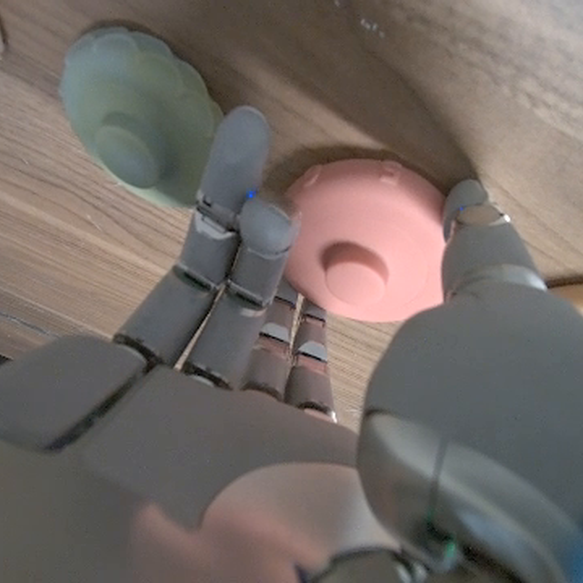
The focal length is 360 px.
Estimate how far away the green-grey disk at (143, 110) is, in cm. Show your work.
True size ≈ 4.7 cm
Edge pixels: (99, 162), (185, 63)
Size in pixels = √((185 - 99)² + (162 - 63)²) = 131 px
Distance = focal length · true size / size in pixels = 360 · 4.7 / 131 = 12.9 cm
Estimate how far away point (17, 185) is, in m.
0.216
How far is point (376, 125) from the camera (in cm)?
12.5
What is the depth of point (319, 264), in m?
0.143
